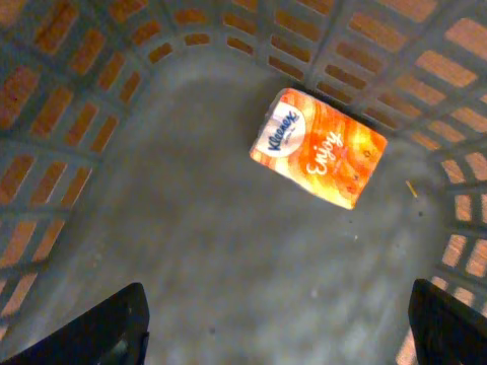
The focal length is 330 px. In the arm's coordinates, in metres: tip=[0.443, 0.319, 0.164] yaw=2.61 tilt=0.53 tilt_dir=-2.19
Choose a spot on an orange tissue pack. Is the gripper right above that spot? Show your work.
Orange tissue pack: at (318, 147)
Going straight down, the gripper lands at: (268, 240)
Offset right in the image ~ 0.038 m
Offset up in the image ~ 0.074 m
Image right, in the arm's axes = (cos(yaw), sin(yaw)) = (cos(2.61), sin(2.61)) = (-0.862, 0.507)
Image up, in the arm's axes = (-sin(yaw), cos(yaw)) = (-0.507, -0.862)
Move = offset right * image right + offset up * image up = 0.038 * (-0.862, 0.507) + 0.074 * (-0.507, -0.862) = (-0.070, -0.045) m
Target = tip + move = (0.443, 0.319) + (-0.070, -0.045) = (0.373, 0.274) m
Distance to move = sqrt((-0.070)**2 + (-0.045)**2) = 0.083 m
Lined up (within 0.02 m)? 0.083 >= 0.02, so no
